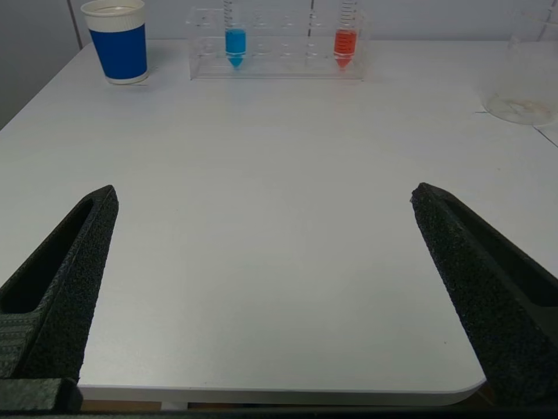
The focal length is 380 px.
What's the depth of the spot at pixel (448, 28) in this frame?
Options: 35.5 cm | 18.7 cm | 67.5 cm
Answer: 67.5 cm
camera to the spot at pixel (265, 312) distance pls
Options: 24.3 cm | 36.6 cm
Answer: 24.3 cm
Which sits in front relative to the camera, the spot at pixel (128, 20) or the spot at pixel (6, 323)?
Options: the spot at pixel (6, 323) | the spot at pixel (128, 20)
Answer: the spot at pixel (6, 323)
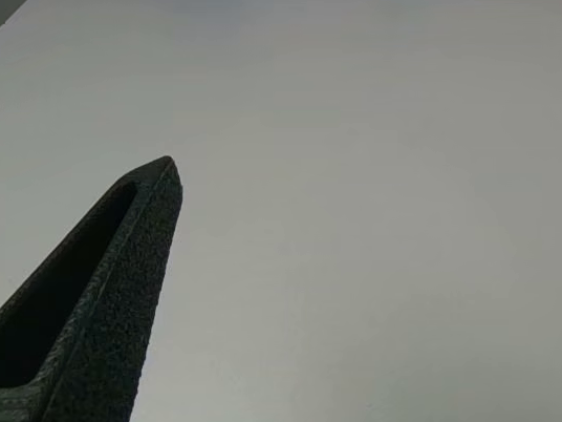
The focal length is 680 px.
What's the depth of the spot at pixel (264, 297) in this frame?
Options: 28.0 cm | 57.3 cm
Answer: 28.0 cm
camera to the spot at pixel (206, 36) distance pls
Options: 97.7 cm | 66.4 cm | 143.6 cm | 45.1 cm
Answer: 45.1 cm
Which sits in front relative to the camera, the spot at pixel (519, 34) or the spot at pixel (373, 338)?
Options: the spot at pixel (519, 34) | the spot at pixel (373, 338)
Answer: the spot at pixel (373, 338)
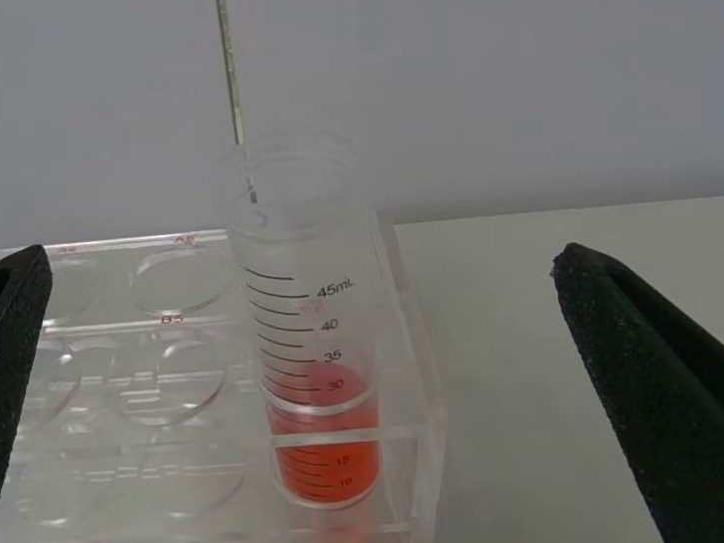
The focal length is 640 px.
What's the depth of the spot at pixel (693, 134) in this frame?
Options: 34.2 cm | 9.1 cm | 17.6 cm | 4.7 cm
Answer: 34.2 cm
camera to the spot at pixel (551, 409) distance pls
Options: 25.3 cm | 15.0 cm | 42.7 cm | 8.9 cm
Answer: 25.3 cm
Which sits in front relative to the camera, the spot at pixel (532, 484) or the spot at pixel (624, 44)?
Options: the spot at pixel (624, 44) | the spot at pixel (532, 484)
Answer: the spot at pixel (532, 484)
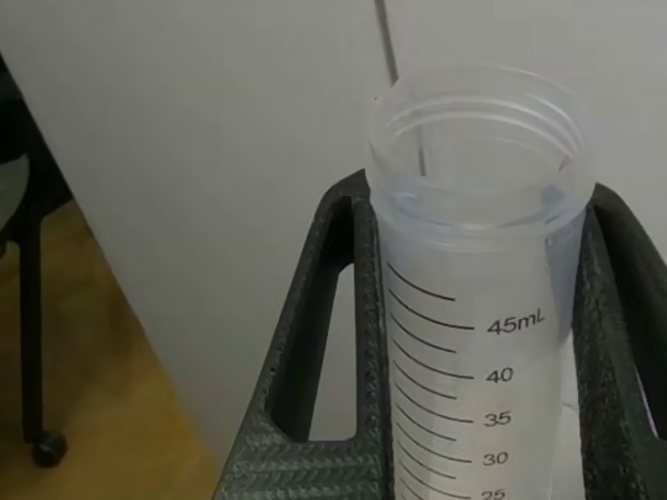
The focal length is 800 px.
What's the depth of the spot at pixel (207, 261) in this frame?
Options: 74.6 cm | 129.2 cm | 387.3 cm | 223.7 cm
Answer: 74.6 cm
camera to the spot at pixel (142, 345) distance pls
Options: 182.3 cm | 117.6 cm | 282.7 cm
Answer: 182.3 cm
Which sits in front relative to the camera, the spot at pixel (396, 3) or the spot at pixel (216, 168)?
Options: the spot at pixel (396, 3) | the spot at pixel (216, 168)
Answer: the spot at pixel (396, 3)
